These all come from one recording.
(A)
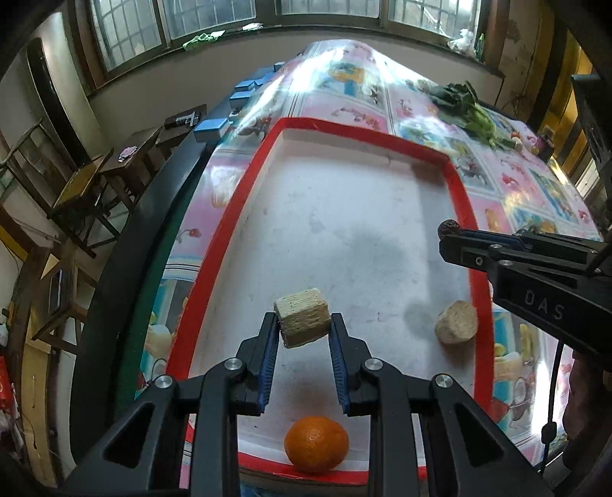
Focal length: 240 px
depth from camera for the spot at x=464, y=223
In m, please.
Around 0.183 m.

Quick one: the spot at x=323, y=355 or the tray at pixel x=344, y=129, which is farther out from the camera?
The tray at pixel x=344, y=129.

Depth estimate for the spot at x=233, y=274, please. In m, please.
Around 0.173 m.

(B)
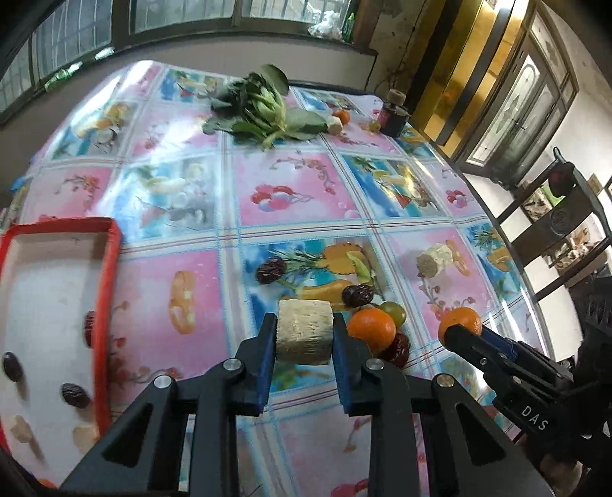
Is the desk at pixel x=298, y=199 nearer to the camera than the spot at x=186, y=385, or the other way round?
The spot at x=186, y=385.

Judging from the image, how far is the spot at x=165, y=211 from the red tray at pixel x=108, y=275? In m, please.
Around 0.093 m.

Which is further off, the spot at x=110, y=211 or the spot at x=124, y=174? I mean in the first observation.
The spot at x=110, y=211.

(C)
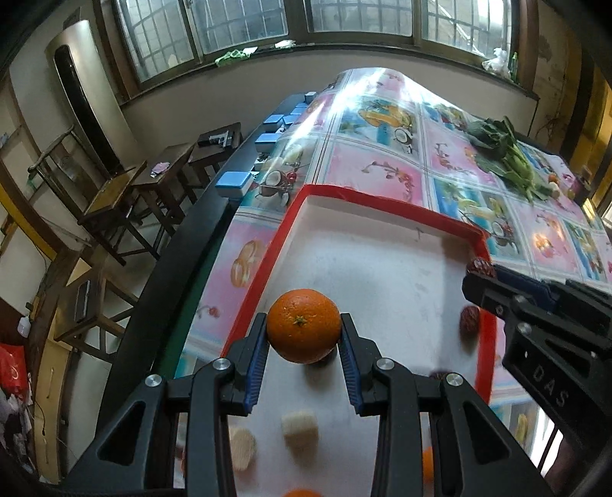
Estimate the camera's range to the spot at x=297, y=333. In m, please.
Around 0.097 m.

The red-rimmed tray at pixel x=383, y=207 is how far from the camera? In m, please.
Around 0.226 m.

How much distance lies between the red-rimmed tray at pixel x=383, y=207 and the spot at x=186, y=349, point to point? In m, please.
Around 0.237 m.

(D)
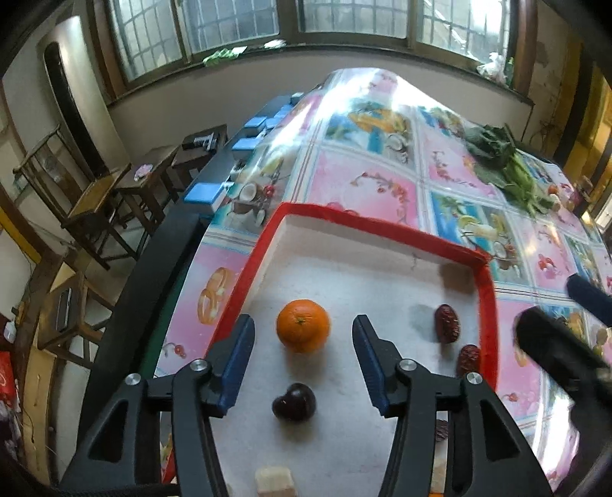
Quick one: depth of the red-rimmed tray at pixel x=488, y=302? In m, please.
Around 0.155 m.

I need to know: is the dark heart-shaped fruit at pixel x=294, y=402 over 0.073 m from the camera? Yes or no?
Yes.

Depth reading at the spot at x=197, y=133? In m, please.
Around 1.072 m.

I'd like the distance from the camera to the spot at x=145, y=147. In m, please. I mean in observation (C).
Around 1.359 m.

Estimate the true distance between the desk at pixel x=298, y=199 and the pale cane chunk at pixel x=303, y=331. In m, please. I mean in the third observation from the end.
Around 0.175 m.

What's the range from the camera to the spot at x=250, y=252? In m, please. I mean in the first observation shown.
Around 0.182 m.

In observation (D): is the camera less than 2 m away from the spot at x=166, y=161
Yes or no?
Yes.

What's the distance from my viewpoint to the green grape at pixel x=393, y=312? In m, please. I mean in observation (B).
Around 0.174 m.

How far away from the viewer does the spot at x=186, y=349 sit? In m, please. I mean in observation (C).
Around 0.190 m.

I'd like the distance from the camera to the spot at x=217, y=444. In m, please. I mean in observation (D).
Around 0.124 m.

